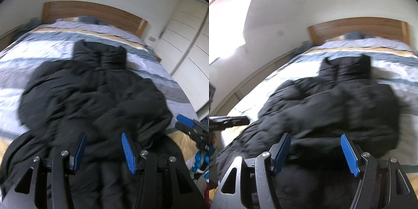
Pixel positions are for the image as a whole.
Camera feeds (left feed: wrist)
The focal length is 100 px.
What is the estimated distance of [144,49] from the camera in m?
1.123

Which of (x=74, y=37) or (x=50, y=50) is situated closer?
(x=50, y=50)

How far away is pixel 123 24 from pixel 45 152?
190.3 cm

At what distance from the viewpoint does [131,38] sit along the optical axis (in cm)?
119.8

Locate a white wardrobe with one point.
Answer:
(194, 48)

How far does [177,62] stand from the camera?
1.254m

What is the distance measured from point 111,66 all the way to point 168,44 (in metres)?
1.821

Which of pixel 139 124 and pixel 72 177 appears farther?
pixel 139 124

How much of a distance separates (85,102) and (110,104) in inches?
2.16

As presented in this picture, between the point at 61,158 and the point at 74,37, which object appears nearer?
the point at 61,158

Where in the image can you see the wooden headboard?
(89, 12)

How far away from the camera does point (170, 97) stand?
1.703 ft

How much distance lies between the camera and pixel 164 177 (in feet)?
0.163

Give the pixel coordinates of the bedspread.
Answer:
(1, 83)

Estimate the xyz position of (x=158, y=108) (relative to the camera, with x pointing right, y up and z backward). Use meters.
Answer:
(0.139, -0.009, -0.228)

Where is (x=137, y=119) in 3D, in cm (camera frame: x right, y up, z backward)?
(7.1, -3.3, -20.2)

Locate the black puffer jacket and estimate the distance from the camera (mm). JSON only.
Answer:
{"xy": [93, 96], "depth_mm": 216}

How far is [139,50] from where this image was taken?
3.317 ft

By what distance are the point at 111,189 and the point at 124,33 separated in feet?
5.353

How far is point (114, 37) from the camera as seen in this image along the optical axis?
1080 millimetres

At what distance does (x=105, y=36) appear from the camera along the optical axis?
1000 mm
